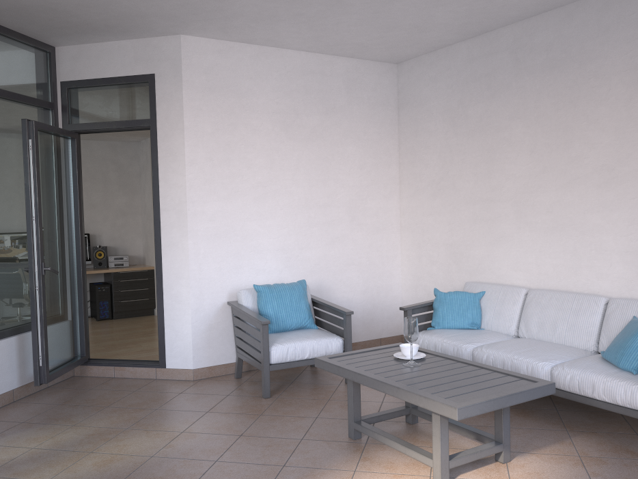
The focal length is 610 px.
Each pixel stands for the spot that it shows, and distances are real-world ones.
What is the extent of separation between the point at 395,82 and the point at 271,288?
102 inches

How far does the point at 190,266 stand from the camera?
16.7ft

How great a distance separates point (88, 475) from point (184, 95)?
9.97ft

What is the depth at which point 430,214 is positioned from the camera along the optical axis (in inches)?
232

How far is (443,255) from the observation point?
5.77m

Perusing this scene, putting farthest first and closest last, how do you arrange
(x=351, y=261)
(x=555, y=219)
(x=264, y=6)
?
(x=351, y=261) > (x=555, y=219) > (x=264, y=6)

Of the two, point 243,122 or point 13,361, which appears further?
point 243,122

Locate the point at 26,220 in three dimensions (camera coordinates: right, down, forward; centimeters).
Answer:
(-220, -14, 456)

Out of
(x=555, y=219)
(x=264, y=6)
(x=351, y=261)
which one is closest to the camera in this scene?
(x=264, y=6)

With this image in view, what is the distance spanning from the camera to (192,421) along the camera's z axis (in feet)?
13.5

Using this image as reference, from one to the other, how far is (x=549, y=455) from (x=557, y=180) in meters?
2.17

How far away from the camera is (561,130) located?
15.2 ft

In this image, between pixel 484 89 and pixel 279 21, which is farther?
pixel 484 89

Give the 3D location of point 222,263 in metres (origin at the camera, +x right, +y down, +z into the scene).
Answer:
(-0.84, 0.21, 5.26)

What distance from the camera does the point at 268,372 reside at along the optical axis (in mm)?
4595

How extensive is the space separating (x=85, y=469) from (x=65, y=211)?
2.45 m

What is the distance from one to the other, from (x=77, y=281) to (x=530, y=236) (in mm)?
3858

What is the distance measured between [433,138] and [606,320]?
2438mm

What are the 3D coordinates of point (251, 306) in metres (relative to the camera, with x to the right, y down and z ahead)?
(-0.57, 0.57, 5.12)

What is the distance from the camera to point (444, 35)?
5238 mm

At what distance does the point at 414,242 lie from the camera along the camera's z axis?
612cm

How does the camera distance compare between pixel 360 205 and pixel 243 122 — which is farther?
pixel 360 205

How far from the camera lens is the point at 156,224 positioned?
203 inches
